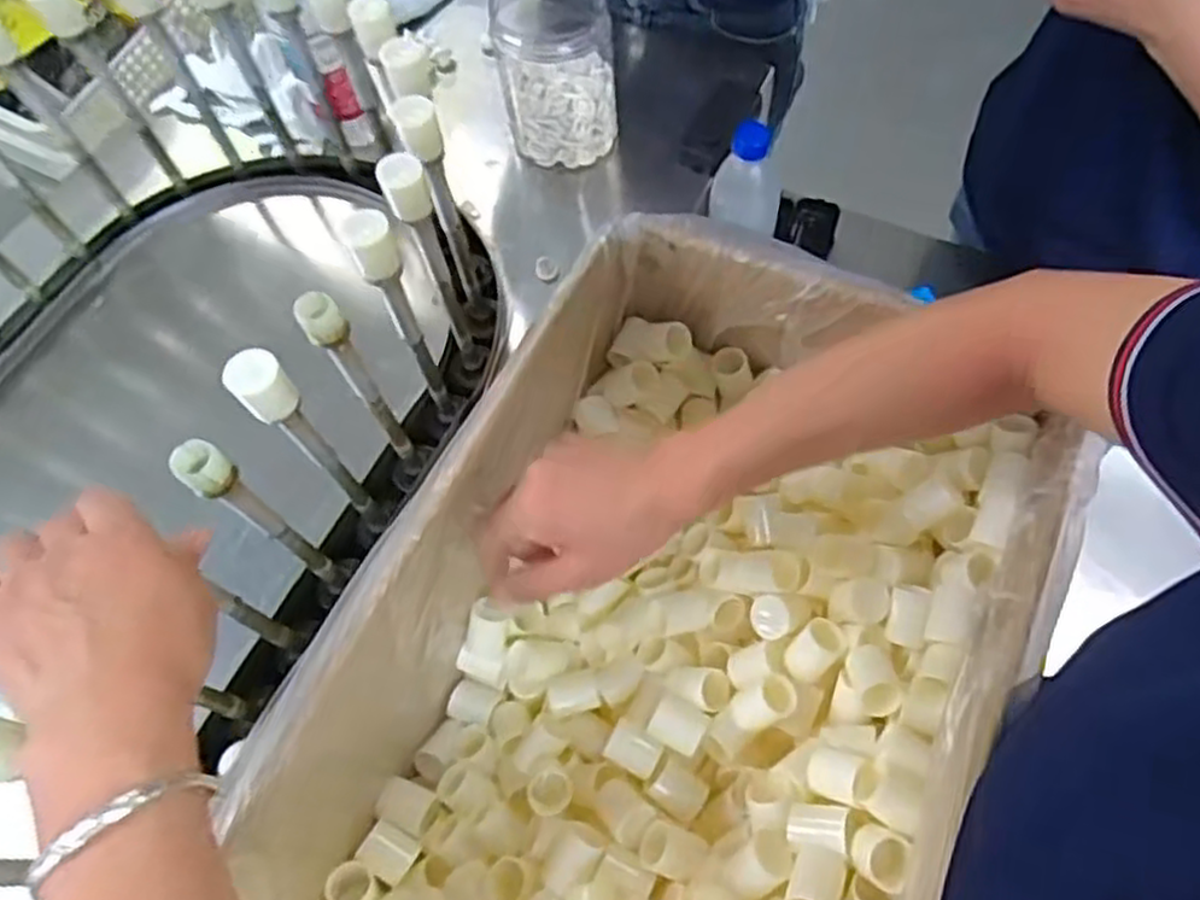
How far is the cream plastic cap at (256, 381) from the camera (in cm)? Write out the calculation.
Opposite edges: (234, 355), (290, 418)
Physical span ≈ 4.5 cm
Apparent span = √((290 - 234)² + (418 - 355)²) = 84 px
Focal length ≈ 840 px
Distance from the camera = focal length · physical span / apparent span = 840 · 4.5 / 84 = 45.0 cm
